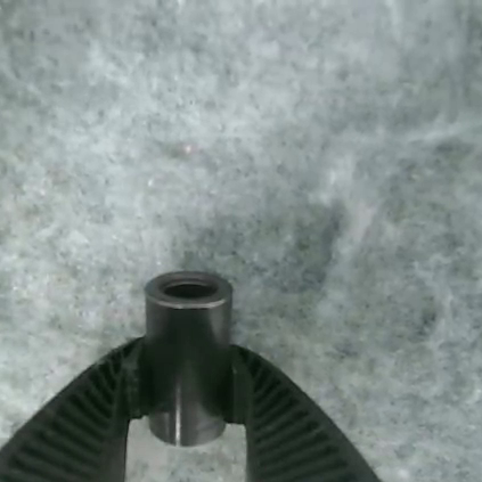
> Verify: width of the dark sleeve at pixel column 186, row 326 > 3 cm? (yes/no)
No
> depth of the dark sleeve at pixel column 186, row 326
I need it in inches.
About 4.2 in
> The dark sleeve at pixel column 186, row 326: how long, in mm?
About 40 mm
